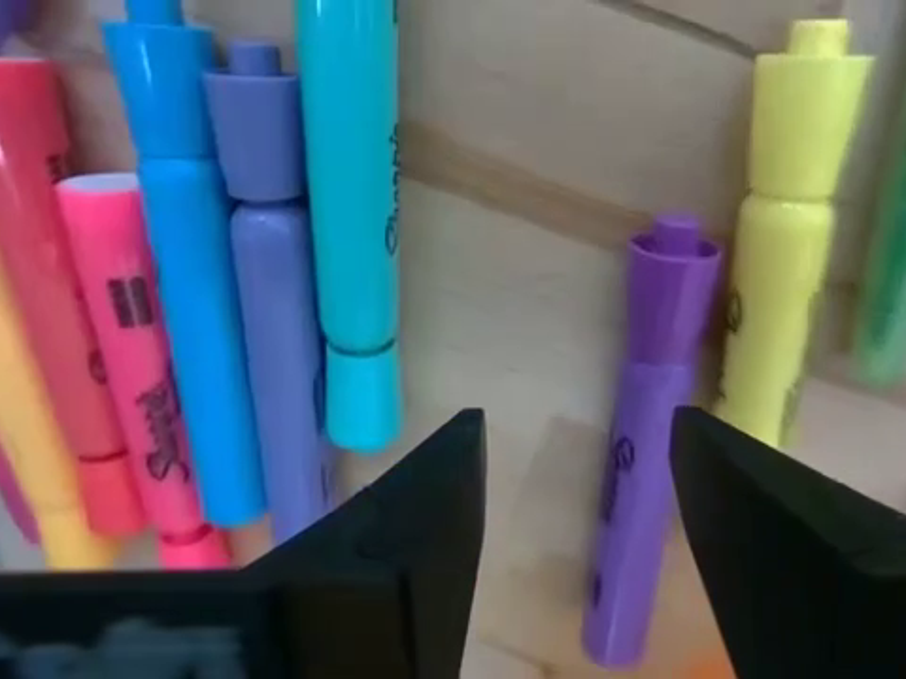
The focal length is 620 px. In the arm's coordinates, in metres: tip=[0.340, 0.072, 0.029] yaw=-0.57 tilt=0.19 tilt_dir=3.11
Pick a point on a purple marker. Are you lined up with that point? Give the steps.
Purple marker: at (642, 444)
Going straight down, the gripper lands at: (604, 351)
Offset right in the image: about 0.011 m
Offset up in the image: about -0.017 m
Image right, in the arm's axes = (cos(yaw), sin(yaw)) = (cos(-0.57), sin(-0.57)) = (0.842, -0.540)
Image up, in the arm's axes = (-sin(yaw), cos(yaw)) = (0.540, 0.842)
Move = offset right * image right + offset up * image up = 0.011 * (0.842, -0.540) + (-0.017) * (0.540, 0.842) = (0.000, -0.020) m
Target = tip + move = (0.340, 0.072) + (0.000, -0.020) = (0.340, 0.052) m
Length of the move = sqrt(0.000^2 + (-0.020)^2) = 0.02000 m
Lined up (within 0.02 m)? 0.02000 >= 0.02, so no
